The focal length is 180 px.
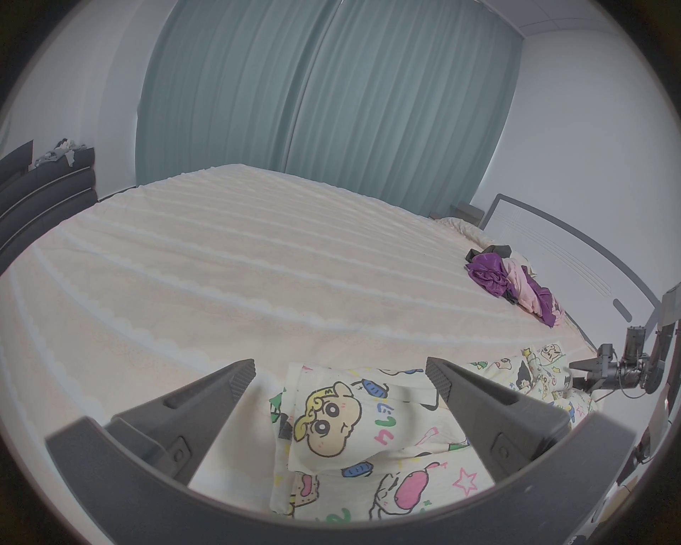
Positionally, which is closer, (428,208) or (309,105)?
(309,105)

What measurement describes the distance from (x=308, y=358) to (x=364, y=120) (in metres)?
1.565

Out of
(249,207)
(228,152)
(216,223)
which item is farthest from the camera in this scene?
(228,152)

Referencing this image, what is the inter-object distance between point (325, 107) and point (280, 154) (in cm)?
48.6

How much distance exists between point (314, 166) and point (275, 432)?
60.07 inches

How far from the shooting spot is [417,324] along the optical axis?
24.0cm

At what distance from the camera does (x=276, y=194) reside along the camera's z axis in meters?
0.581

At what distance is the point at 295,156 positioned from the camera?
4.063ft

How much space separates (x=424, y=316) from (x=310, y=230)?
282 millimetres

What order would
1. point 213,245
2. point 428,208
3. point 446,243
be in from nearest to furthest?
point 213,245 → point 446,243 → point 428,208

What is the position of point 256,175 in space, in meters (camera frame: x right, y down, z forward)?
(-0.398, -0.468, 0.781)

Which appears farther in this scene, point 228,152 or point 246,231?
point 228,152

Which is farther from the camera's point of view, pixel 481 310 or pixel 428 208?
pixel 428 208

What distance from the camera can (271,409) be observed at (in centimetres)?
11.0

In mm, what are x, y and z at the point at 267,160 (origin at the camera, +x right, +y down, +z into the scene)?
(-551, -854, 1219)

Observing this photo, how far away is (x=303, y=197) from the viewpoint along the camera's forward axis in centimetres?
63.3

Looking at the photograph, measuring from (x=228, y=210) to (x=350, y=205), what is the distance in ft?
1.608

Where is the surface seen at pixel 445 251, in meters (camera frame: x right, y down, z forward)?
(0.391, -0.078, 0.622)

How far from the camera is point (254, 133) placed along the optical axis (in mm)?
1091

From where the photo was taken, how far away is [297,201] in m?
0.565

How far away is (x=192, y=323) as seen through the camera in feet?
0.459

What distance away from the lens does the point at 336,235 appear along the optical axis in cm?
41.9

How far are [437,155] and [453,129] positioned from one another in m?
0.294
